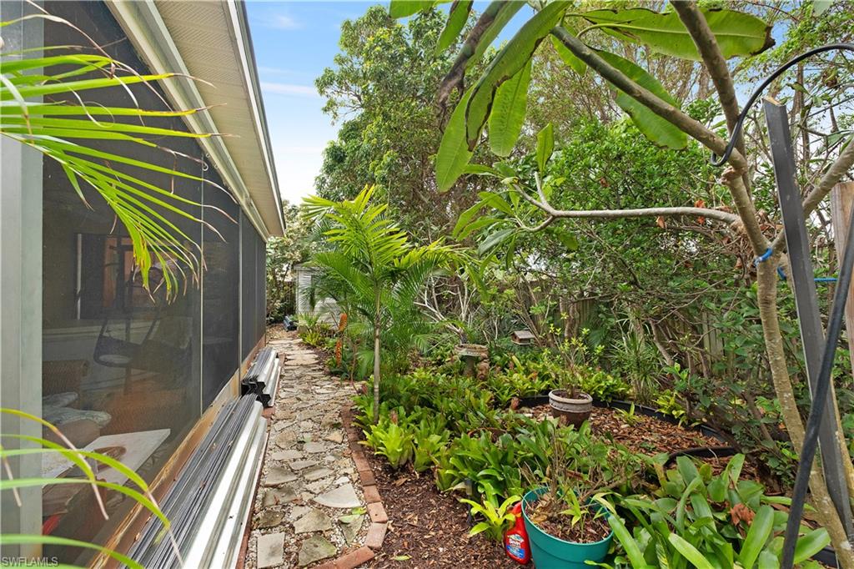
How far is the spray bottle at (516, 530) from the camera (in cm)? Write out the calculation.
Edge pixels: (516, 503), (525, 565)
True size ≈ 31.8 cm
Apparent size = √((525 − 516)² + (565 − 503)²) = 63 px
Focal length ≈ 360 px
Depth = focal length × true size / apparent size = 360 × 31.8 / 63 = 181.7 cm
